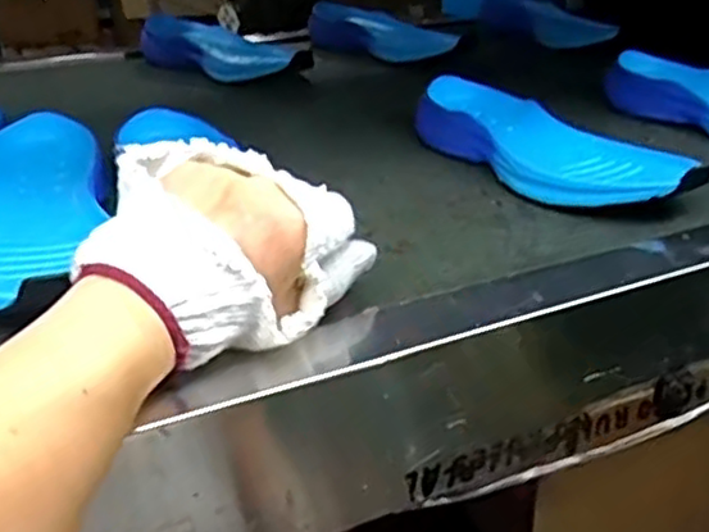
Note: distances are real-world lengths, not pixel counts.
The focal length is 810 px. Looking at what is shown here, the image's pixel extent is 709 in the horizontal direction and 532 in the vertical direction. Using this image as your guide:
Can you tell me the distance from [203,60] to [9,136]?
0.354 m

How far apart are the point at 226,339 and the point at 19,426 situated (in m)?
0.102

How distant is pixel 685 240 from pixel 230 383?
0.949 feet

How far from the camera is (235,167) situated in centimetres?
38.7

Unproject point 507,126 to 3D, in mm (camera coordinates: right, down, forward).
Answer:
(120, -110, 639)

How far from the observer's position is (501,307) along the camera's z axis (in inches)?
16.56

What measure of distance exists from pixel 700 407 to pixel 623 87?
0.331 metres

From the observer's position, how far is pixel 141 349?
1.049ft

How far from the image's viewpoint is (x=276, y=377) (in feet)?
1.239

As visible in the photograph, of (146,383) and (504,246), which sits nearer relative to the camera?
(146,383)

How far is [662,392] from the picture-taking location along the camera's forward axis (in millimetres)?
479

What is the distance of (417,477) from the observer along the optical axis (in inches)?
16.33

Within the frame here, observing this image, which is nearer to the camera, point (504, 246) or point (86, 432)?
point (86, 432)

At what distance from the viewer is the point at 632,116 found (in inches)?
28.28

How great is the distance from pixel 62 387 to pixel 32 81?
2.427 ft

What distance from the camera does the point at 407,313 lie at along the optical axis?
41.4cm

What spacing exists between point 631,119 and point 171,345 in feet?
1.762

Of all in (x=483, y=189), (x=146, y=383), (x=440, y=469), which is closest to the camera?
(x=146, y=383)

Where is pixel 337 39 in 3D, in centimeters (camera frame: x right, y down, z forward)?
(-2.0, -26.9, 95.2)

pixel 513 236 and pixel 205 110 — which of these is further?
pixel 205 110

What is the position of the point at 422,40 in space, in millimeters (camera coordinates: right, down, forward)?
(77, -257, 917)

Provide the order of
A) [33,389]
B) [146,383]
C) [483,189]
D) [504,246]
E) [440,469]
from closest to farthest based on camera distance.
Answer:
[33,389]
[146,383]
[440,469]
[504,246]
[483,189]

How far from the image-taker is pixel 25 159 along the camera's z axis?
0.544 metres
